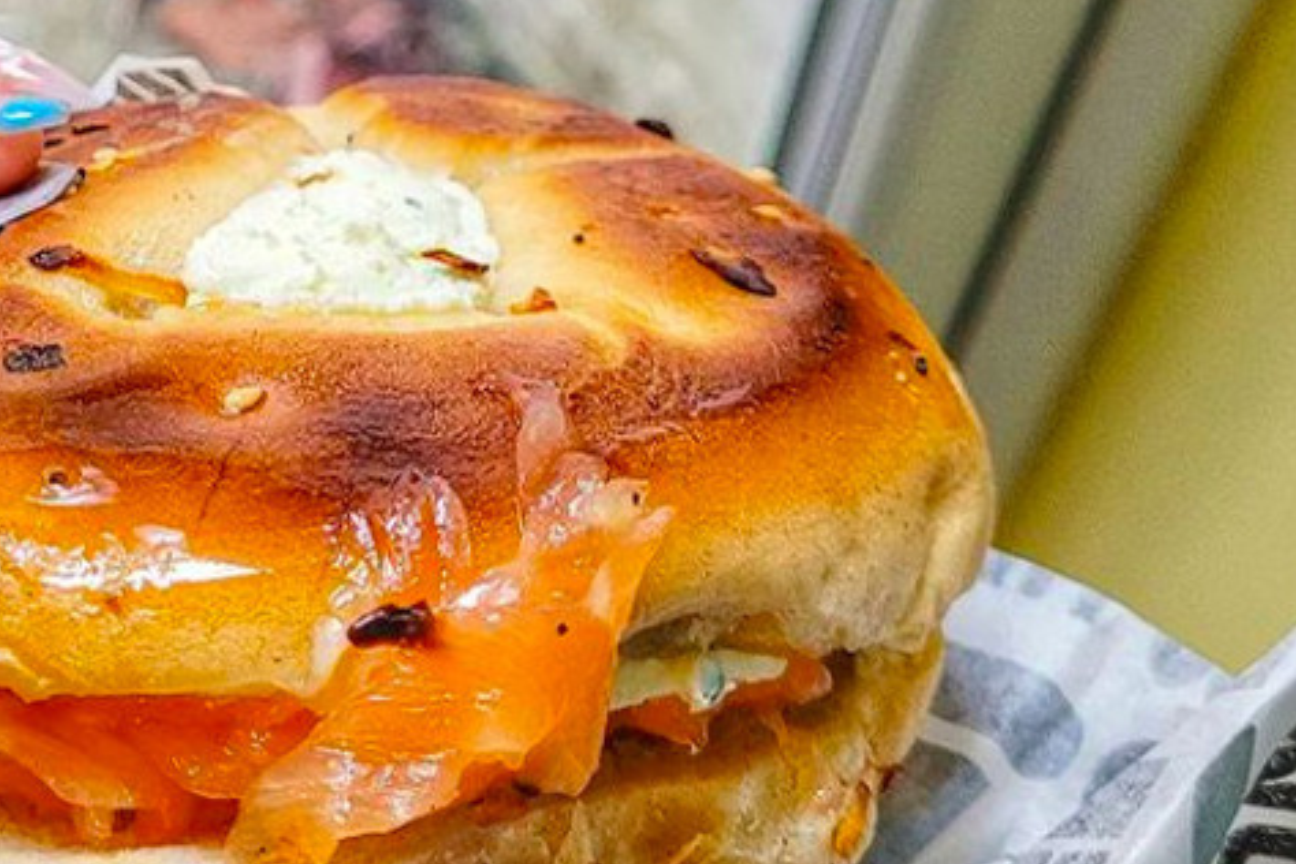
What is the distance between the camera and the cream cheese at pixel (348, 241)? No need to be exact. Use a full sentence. The cream cheese at pixel (348, 241) lies at roughly 243 millimeters from the camera.
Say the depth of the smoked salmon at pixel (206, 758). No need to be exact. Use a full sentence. Measured from the camera, the smoked salmon at pixel (206, 758) is 211 millimeters away.
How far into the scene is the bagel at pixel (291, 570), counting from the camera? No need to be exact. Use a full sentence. The bagel at pixel (291, 570) has a depth from the camera of 206 millimeters.
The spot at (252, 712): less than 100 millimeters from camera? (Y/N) N
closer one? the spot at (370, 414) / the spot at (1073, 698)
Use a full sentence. Of the spot at (1073, 698) and the spot at (370, 414), the one nearer the lens is the spot at (370, 414).
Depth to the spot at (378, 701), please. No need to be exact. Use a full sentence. Looking through the camera, the spot at (378, 701) is about 204 millimeters away.
